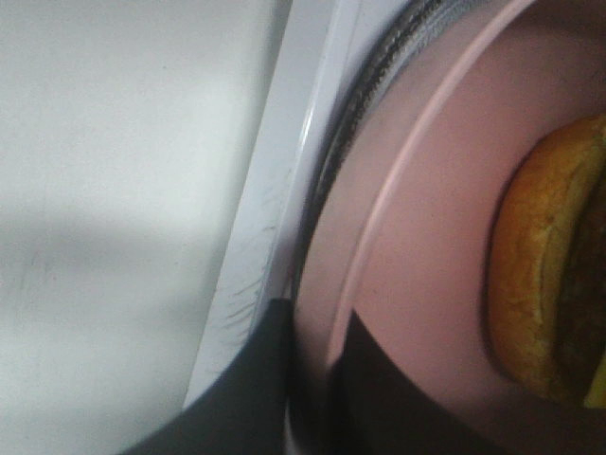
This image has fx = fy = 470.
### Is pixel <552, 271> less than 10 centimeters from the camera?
No

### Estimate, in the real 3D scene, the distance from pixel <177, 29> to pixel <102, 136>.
About 4.3 centimeters apart.

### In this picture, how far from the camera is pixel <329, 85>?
Its depth is about 13.5 centimeters.

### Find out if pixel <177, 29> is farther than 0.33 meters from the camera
No

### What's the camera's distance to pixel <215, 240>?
17.7 centimeters from the camera.

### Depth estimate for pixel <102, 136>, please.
Looks like 15.2 centimeters.

